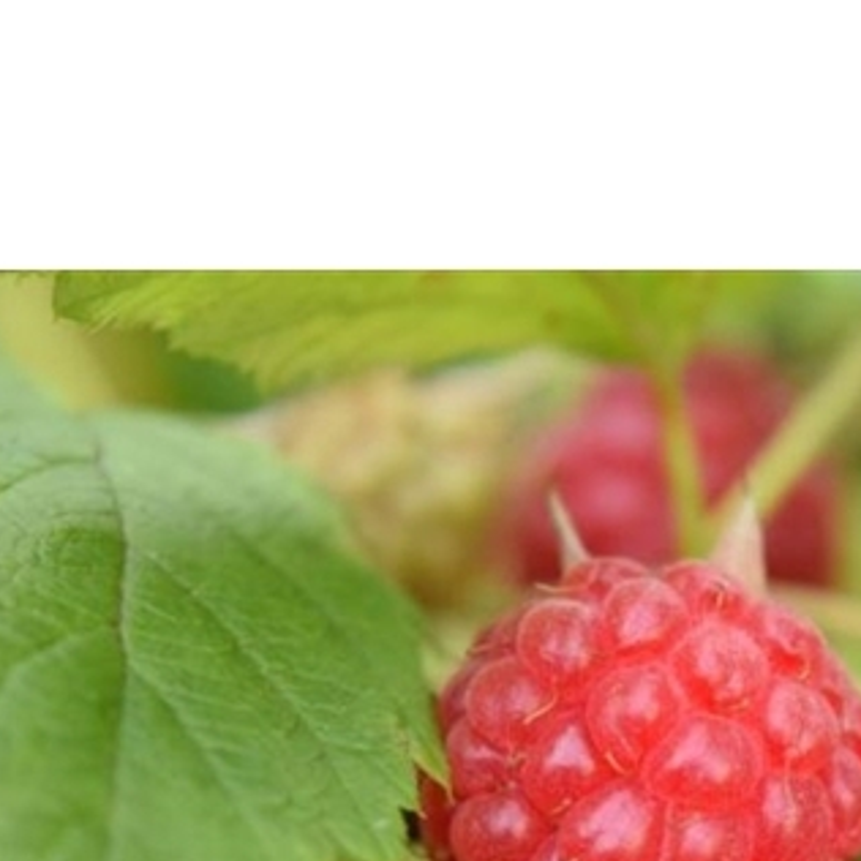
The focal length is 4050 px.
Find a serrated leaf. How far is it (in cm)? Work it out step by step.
Position in the image: (393, 317)
Opposite edges: (55, 306), (698, 317)
Span in the image = √((698 − 55)² + (317 − 306)²) = 643 px
Real span ≈ 3.0 cm
Distance from the camera = focal length × real span / span in the image = 4050 × 3.0 / 643 = 18.9 cm
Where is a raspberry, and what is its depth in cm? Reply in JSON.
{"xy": [647, 810], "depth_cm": 16.2}
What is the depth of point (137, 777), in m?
0.158
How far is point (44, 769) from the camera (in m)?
0.156
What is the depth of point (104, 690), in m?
0.162
